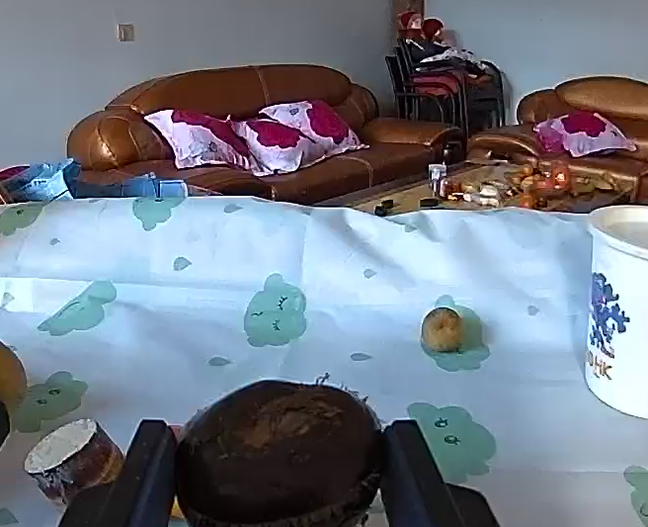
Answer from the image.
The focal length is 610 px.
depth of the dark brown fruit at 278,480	0.104 m.
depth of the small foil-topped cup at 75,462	0.209 m.
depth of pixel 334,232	0.444 m.
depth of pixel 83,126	2.655 m.
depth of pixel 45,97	2.578 m.
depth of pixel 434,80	3.977 m.
